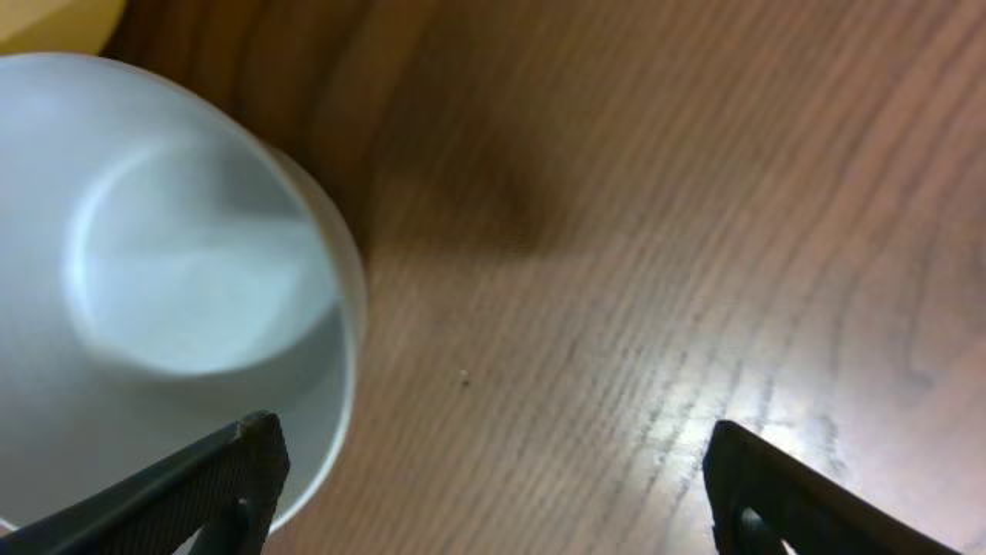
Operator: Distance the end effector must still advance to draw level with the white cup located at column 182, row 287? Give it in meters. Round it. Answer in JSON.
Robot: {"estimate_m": 0.07}
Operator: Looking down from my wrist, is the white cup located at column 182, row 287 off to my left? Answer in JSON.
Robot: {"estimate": true}
